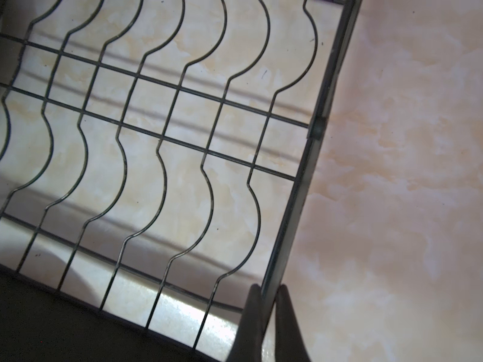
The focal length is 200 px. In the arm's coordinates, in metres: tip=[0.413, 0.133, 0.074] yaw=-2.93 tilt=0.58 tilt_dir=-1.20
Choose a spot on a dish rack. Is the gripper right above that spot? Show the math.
Dish rack: pixel (254, 166)
Going straight down, the gripper lands at: (271, 260)
Gap right in the picture ≈ -0.013 m
Gap up in the picture ≈ 0.069 m
Picture right, in the arm's axes = (cos(yaw), sin(yaw)) = (cos(-2.93), sin(-2.93)) = (-0.978, -0.210)
Picture up, in the arm's axes = (-sin(yaw), cos(yaw)) = (0.210, -0.978)
Move = gap right × picture right + gap up × picture up = -0.013 × (-0.978, -0.210) + 0.069 × (0.210, -0.978) = (0.027, -0.065) m
Target = tip + move = (0.413, 0.133) + (0.027, -0.065) = (0.440, 0.068) m
Distance to move = √(0.027² + (-0.065)²) = 0.070 m
Lined up (within 0.02 m)? 0.070 ≥ 0.02, so no
